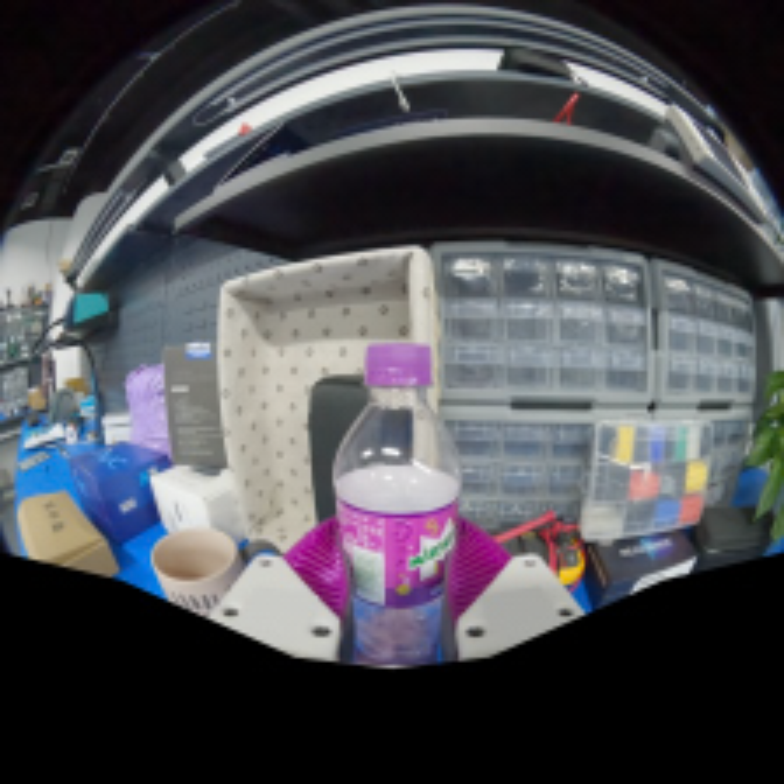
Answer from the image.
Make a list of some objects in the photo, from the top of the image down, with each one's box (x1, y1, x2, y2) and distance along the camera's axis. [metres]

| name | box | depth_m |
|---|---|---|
| clear plastic drawer cabinet | [430, 242, 651, 402] | 0.304 |
| white fabric storage basket | [217, 248, 438, 550] | 0.373 |
| gray box | [164, 343, 228, 469] | 0.379 |
| purple bag | [126, 364, 172, 458] | 0.416 |
| clear plastic drawer cabinet | [441, 406, 595, 532] | 0.325 |
| white box | [150, 466, 245, 542] | 0.303 |
| beige cup | [150, 528, 245, 616] | 0.226 |

